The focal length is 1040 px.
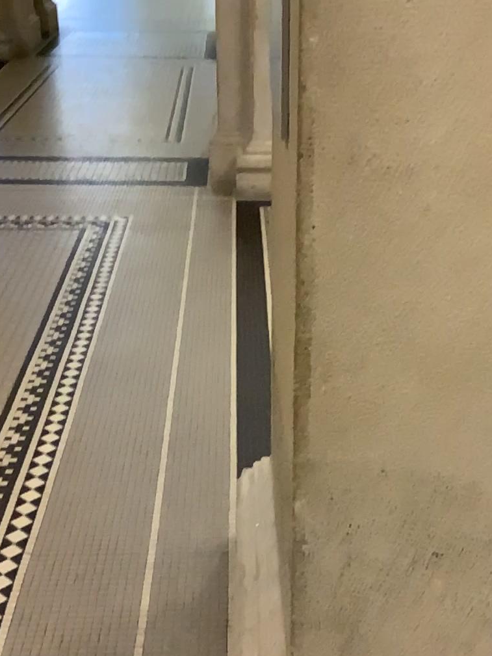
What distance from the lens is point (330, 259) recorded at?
4.50 ft

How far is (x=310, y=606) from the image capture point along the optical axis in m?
1.59

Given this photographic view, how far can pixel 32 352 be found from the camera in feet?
11.9

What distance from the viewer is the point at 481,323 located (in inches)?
55.5

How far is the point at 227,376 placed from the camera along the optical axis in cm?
342

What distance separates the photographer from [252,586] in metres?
2.05

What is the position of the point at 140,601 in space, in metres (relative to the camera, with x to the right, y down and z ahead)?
(-0.24, 0.63, 2.40)

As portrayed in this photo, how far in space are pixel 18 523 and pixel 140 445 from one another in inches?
18.7

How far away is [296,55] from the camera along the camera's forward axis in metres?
1.27

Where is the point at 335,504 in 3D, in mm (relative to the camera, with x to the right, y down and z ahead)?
(132, 260, 1523)

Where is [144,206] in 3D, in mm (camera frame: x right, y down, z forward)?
(-468, -565, 4874)

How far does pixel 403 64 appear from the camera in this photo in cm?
127

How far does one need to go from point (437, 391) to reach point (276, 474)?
268mm

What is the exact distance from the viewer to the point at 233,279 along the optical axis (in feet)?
13.8
